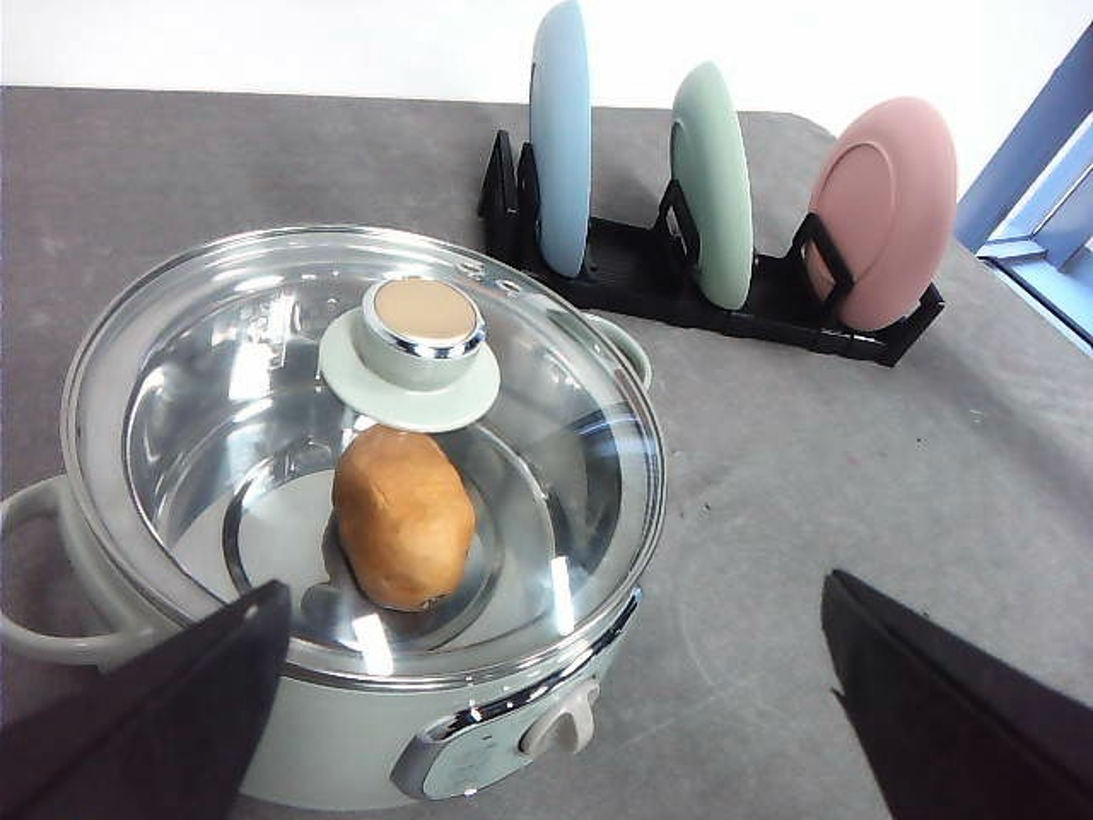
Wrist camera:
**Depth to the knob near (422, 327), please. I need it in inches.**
About 11.2 in.

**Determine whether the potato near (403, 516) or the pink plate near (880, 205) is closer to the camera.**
The potato.

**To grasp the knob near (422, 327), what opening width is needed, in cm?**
About 6.7 cm.

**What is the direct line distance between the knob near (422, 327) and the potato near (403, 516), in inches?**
About 3.8 in.

